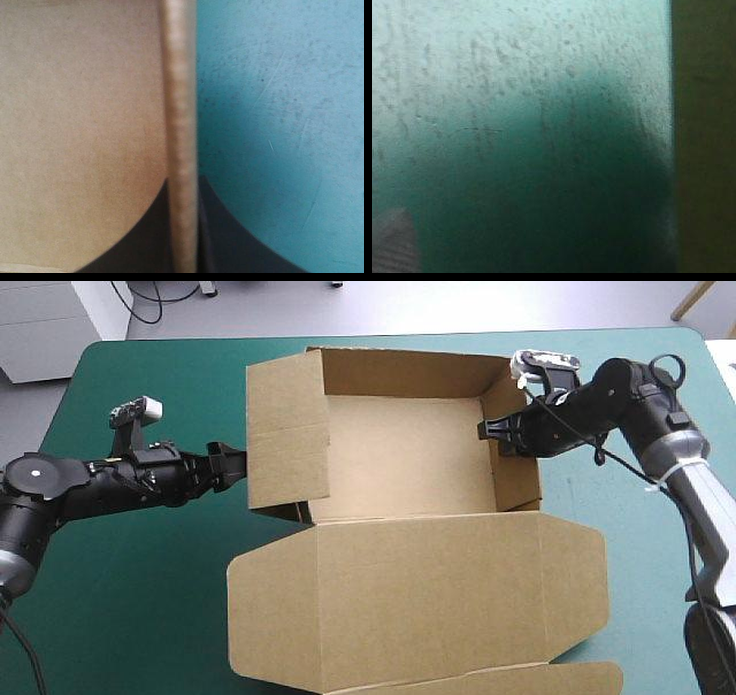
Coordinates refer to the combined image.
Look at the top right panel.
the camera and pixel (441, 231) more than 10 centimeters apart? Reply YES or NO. YES
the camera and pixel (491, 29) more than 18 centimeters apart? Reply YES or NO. YES
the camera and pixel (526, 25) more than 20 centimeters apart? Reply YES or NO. YES
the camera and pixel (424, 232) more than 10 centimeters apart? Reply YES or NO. YES
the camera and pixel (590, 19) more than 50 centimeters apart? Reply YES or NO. NO
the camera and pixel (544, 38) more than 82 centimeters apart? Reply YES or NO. NO
